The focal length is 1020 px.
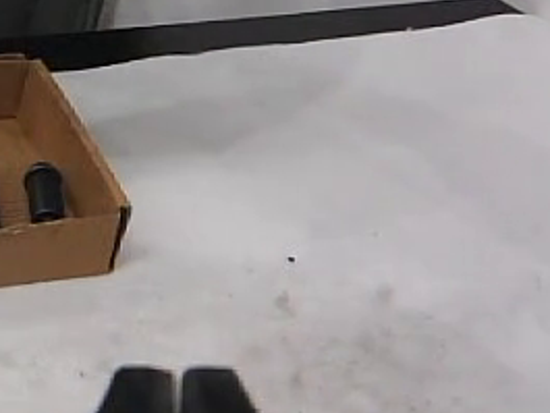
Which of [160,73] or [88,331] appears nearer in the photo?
[88,331]

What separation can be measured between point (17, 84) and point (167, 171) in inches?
4.02

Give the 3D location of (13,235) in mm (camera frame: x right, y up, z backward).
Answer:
(-120, -14, -460)

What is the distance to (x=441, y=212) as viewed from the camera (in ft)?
2.081

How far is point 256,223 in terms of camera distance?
0.576 meters

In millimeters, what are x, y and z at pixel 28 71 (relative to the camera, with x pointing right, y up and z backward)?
(-144, 79, -586)

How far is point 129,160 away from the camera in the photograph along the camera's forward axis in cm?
59.6

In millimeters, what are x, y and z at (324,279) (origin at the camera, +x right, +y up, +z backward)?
(26, -38, -548)

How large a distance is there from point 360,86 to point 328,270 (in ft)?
0.792

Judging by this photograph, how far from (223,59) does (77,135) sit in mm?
233

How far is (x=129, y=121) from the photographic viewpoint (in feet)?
2.084

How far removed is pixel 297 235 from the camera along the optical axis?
57.5cm

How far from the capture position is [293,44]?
2.614ft

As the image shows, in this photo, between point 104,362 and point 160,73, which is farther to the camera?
point 160,73

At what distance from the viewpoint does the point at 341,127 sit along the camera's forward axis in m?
0.697

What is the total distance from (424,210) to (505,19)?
14.96 inches

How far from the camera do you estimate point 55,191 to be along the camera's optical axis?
0.520 m

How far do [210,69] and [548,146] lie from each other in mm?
243

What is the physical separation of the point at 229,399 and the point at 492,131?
66.4 cm

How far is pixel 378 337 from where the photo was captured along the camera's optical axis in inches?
20.39
